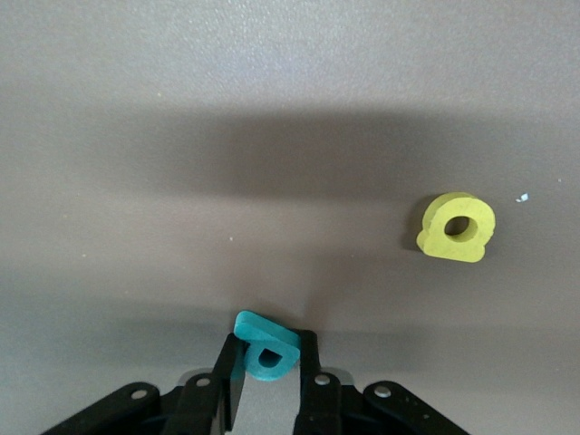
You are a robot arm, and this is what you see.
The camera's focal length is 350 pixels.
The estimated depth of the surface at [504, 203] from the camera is 0.132 m.
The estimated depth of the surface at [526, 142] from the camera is 0.124 m.
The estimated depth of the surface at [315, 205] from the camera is 0.134 m.
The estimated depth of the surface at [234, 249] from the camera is 0.142 m.
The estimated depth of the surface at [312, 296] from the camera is 0.149 m.
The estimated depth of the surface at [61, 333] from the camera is 0.159 m.
